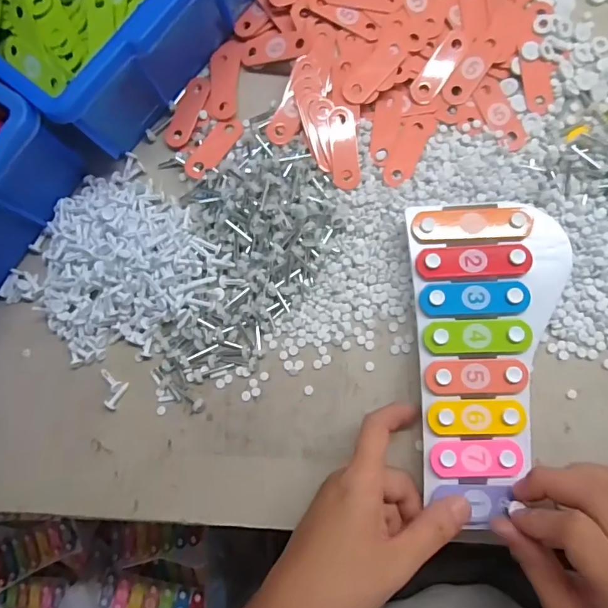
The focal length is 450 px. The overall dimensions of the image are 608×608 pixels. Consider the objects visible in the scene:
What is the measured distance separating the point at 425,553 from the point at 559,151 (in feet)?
1.041

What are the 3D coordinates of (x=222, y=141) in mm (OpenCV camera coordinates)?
(-72, -145, 396)

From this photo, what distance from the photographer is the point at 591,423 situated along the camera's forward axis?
33.0 centimetres

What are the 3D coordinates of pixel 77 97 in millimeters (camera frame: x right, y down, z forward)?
(-163, -149, 321)

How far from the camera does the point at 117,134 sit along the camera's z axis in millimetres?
382

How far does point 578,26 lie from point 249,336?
1.261 ft

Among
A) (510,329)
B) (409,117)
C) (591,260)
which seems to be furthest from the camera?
(409,117)

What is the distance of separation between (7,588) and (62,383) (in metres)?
0.766

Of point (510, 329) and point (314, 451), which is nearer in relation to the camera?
point (510, 329)

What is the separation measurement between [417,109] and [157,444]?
0.351 meters

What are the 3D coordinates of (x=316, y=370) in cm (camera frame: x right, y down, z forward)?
(1.1, 5.3, 35.8)

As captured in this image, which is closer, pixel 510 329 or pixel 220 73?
pixel 510 329

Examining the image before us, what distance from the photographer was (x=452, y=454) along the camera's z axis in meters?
0.300

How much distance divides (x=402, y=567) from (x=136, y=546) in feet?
2.446

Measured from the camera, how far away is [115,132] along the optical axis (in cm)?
37.7

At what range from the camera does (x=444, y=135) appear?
375 mm

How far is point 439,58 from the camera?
14.69 inches

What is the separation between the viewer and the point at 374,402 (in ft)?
1.153

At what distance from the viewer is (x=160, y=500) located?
355 mm

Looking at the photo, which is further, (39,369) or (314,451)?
(39,369)

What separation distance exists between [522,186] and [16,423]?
1.514ft

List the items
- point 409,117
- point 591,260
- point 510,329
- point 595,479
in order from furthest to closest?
point 409,117, point 591,260, point 510,329, point 595,479

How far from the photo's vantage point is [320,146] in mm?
368
